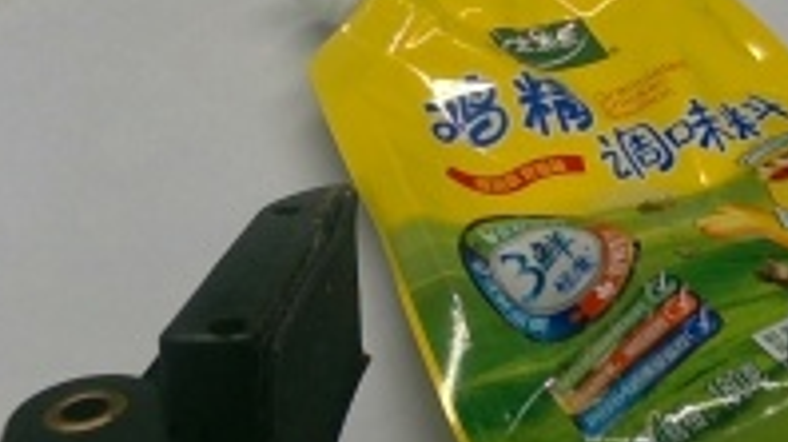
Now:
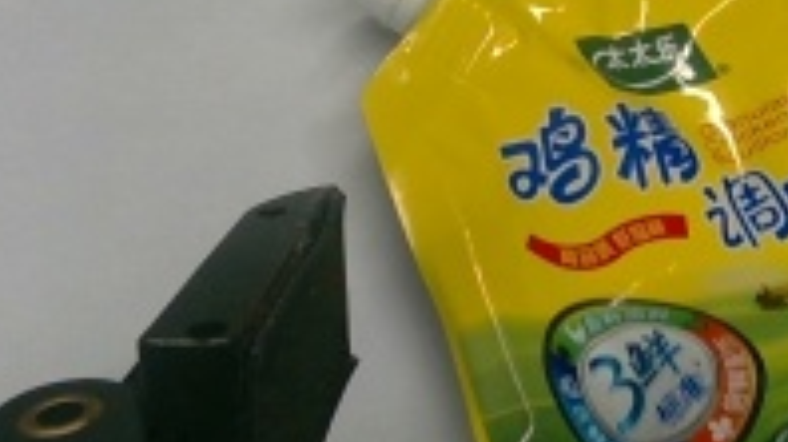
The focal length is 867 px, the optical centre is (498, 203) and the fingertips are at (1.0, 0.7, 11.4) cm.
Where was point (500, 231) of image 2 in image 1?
[425, 163]
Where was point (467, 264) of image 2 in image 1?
[397, 185]
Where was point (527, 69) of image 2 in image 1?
[446, 49]
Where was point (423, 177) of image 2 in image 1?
[361, 126]
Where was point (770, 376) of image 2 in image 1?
[643, 250]
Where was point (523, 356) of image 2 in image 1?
[441, 243]
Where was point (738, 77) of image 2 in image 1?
[627, 56]
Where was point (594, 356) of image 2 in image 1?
[504, 253]
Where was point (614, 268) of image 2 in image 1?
[522, 194]
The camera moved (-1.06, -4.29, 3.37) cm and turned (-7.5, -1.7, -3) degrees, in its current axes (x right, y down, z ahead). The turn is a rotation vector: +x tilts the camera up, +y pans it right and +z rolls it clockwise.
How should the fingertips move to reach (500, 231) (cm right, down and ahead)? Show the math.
Same point in image 1: (425, 163)
Lens distortion: small
With the camera's turn undone = (425, 163) rotated by (7.5, 1.7, 3) degrees = (455, 45)
Disparity in y = 45 - 231 = -186 px
Pixels from centre = 45 - 203 = -158 px
Depth = (focal length * move down - pixels from centre * move ahead) / disparity = (867 * (-4.29) - (-158) * 3.37) / (-186) = (-3719.43 - (-532.46)) / (-186) = -3186.97 / (-186) = 17.1 cm
Right of the camera = (x - centre x) * depth / focal length = (500 - 498) * 17.1 / 867 = 0.0 cm
Down from the camera = (y - centre y) * depth / focal length = (231 - 203) * 17.1 / 867 = 0.6 cm
Offset = (right, down, depth) - fingertips = (0.0, 0.6, 17.1) - (1.0, 0.7, 11.4) = (-1.0, -0.1, 5.7) cm
Between the fingers? no
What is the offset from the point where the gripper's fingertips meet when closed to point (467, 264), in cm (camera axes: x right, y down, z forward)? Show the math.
Same point in image 1: (397, 185)
Lens distortion: small
With the camera's turn undone = (397, 185) rotated by (7.5, 1.7, 3) degrees = (426, 66)
Disparity in y = 66 - 264 = -198 px
Pixels from centre = 66 - 203 = -137 px
Depth = (focal length * move down - pixels from centre * move ahead) / disparity = (867 * (-4.29) - (-137) * 3.37) / (-198) = (-3719.43 - (-461.69)) / (-198) = -3257.74 / (-198) = 16.5 cm
Right of the camera = (x - centre x) * depth / focal length = (467 - 498) * 16.5 / 867 = -0.6 cm
Down from the camera = (y - centre y) * depth / focal length = (264 - 203) * 16.5 / 867 = 1.2 cm
Offset = (right, down, depth) - fingertips = (-0.6, 1.2, 16.5) - (1.0, 0.7, 11.4) = (-1.6, 0.5, 5.1) cm
Between the fingers? no
